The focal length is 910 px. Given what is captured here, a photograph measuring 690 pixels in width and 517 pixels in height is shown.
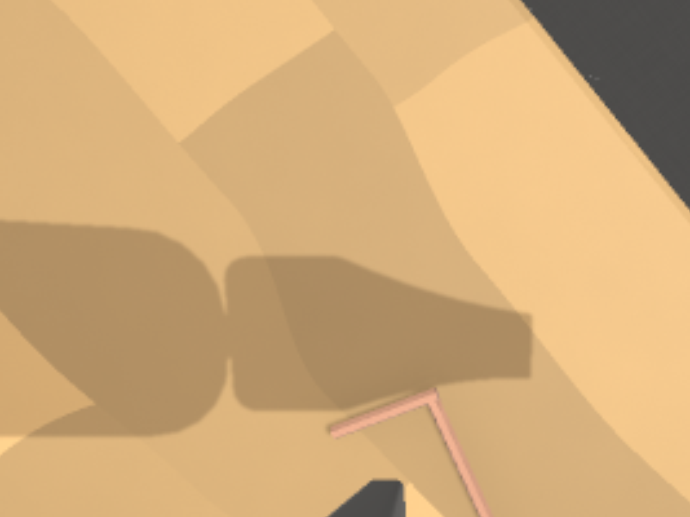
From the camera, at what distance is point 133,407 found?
0.788ft

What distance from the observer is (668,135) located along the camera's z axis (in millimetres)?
945

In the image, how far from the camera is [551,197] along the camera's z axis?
206 mm

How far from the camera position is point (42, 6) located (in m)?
0.220

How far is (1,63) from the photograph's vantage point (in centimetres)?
22.5

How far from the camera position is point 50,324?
0.239m
